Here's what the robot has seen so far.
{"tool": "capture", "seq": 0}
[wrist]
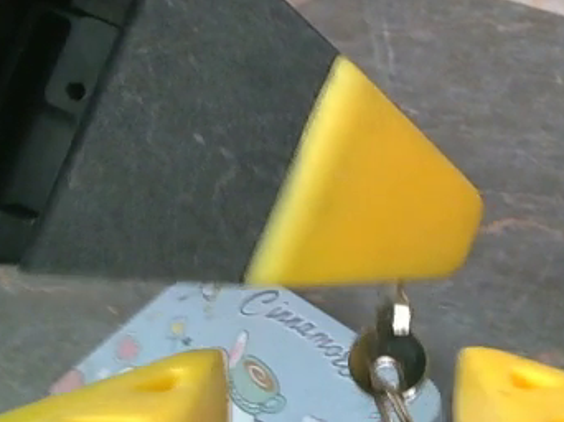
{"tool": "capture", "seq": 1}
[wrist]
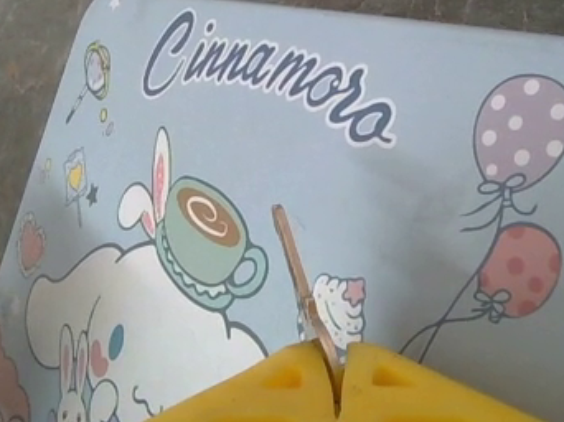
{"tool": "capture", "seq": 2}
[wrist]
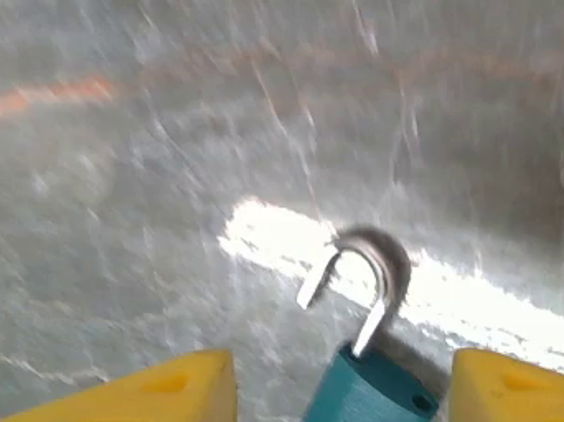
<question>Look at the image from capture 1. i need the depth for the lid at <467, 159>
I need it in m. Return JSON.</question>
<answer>{"value_m": 0.09}</answer>
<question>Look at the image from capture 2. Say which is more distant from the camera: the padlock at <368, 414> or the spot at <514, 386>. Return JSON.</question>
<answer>{"value": "padlock at <368, 414>"}</answer>
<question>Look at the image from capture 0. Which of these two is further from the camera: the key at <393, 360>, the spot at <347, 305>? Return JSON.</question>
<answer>{"value": "spot at <347, 305>"}</answer>
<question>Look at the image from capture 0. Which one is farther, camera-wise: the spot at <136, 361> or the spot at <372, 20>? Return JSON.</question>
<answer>{"value": "spot at <372, 20>"}</answer>
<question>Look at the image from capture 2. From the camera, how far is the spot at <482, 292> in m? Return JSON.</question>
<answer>{"value_m": 0.13}</answer>
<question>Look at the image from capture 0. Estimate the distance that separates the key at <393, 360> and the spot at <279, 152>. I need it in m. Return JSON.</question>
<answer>{"value_m": 0.05}</answer>
